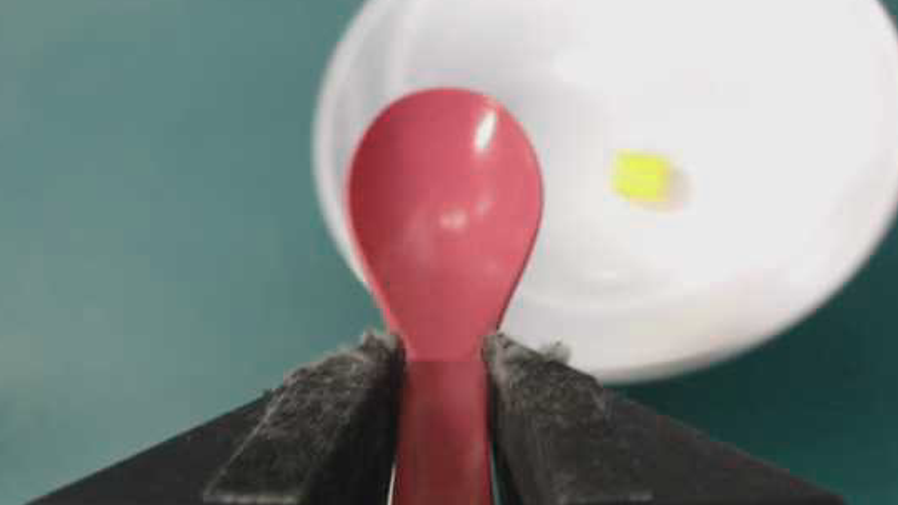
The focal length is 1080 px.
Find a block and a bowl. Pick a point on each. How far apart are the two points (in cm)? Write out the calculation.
Block: pixel (640, 177), depth ≈ 32.8 cm
Bowl: pixel (803, 59), depth ≈ 31.7 cm
Gap in the image plane ≈ 5.7 cm
Depth gap = 32.8 − 31.7 = 1.1 cm
Straight-line distance = √(gap in the image plane² + depth gap²) = √(5.7² + 1.1²) = 5.8 cm
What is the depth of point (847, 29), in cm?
30.0
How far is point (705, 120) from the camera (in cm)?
34.2
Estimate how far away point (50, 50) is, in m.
0.415
